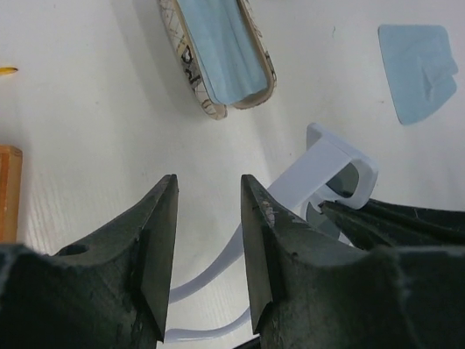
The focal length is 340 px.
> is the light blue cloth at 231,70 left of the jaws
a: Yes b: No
b
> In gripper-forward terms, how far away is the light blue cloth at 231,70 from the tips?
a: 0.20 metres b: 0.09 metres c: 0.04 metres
a
